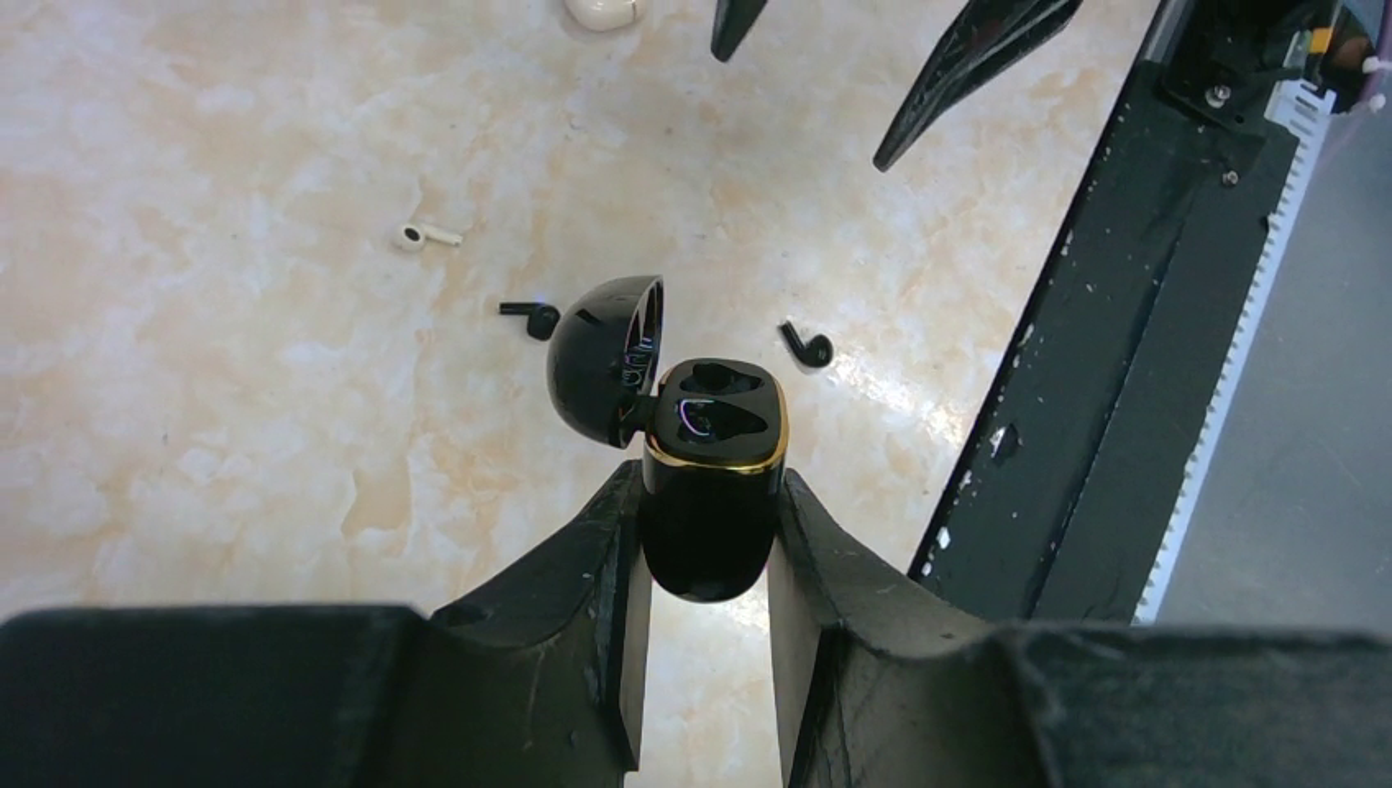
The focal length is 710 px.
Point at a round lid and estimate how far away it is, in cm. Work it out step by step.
Position in the image: (601, 361)
Opposite edges: (550, 349), (656, 364)
Size in the image = √((656 - 550)² + (364 - 349)²) = 107 px
Physical size ≈ 1.7 cm
Distance = focal length × physical size / size in the image = 710 × 1.7 / 107 = 11.3 cm
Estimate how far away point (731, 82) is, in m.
0.394
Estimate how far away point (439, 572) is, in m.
0.326
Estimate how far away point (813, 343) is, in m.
0.368
